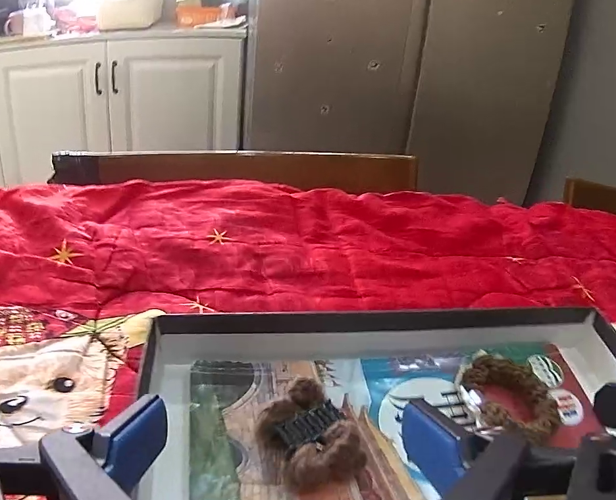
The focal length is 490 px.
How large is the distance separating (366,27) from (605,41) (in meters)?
0.719

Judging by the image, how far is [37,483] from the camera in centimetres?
8.0

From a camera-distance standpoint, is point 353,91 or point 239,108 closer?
point 353,91

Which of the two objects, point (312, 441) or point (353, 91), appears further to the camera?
point (353, 91)

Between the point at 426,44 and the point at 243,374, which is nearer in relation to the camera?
the point at 243,374

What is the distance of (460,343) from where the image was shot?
31.6 centimetres

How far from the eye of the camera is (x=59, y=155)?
1.758ft

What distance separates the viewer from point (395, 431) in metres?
0.261

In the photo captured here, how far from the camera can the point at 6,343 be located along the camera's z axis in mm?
287

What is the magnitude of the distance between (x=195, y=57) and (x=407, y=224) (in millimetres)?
1272

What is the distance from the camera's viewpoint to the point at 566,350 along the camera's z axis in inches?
12.89

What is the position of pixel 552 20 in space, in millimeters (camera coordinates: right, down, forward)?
(728, -694, 1216)

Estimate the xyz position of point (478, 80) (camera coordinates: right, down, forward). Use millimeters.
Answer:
(487, -490, 1289)

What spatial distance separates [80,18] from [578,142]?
172.3 cm

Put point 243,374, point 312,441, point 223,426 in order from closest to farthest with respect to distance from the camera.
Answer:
point 312,441 → point 223,426 → point 243,374

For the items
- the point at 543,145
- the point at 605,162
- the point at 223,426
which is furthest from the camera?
the point at 543,145

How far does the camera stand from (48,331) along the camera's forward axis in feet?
0.996

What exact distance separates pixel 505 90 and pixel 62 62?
1.411 meters

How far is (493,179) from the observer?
1.461 meters

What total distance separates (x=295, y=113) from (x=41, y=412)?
114.9 centimetres

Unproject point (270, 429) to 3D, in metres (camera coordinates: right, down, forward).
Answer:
(-0.018, 0.088, 0.229)

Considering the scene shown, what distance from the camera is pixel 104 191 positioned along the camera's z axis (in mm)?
458

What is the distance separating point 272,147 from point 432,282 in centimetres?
100.2
